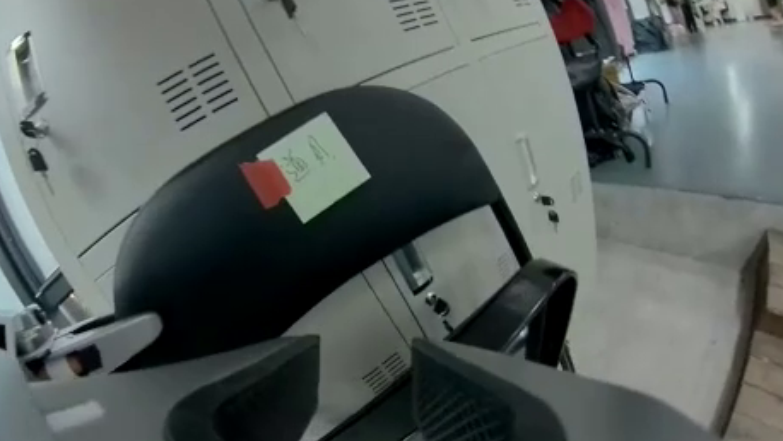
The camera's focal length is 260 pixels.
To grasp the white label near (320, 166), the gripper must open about 6.5cm.
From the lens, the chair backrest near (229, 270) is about 21.3cm away.
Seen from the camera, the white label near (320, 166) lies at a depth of 23.3cm.
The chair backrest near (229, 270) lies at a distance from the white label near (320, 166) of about 12.6cm.
